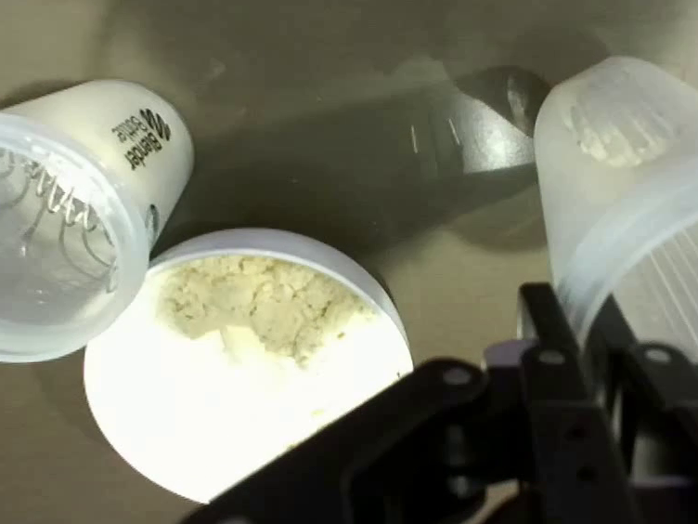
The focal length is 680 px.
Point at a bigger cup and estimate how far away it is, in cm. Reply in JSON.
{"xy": [16, 199], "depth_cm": 30.6}
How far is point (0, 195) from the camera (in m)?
0.295
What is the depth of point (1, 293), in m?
0.280
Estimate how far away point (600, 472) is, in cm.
8.9
